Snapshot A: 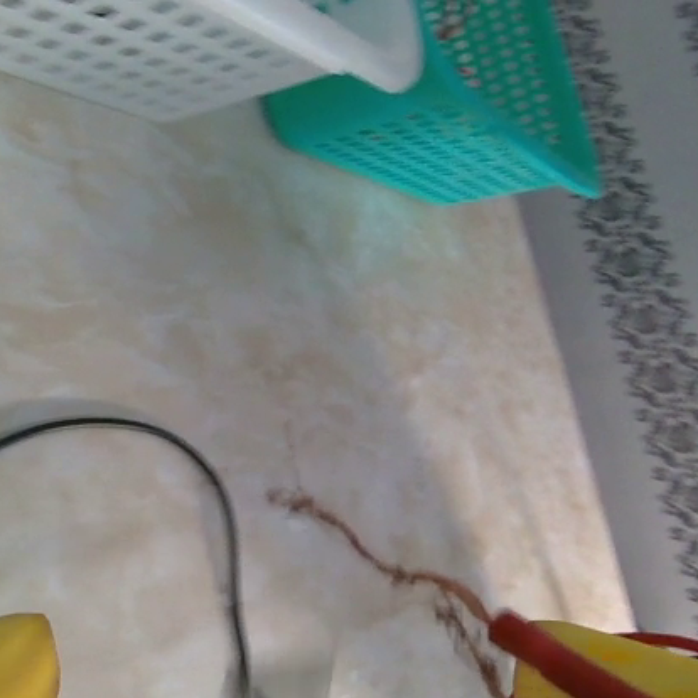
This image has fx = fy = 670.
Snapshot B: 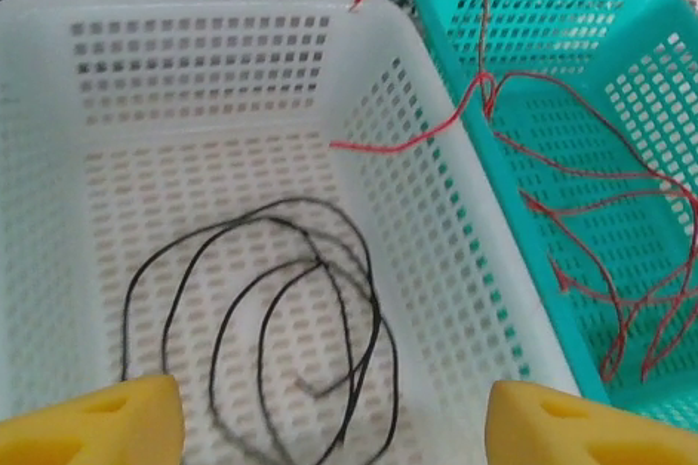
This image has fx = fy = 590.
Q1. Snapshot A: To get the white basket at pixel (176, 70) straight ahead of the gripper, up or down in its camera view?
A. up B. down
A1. A

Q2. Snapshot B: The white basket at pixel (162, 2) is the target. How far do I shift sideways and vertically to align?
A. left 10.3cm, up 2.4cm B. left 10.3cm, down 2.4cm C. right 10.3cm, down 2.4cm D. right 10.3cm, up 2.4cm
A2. A

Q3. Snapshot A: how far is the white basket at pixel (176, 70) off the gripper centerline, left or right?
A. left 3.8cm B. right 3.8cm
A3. A

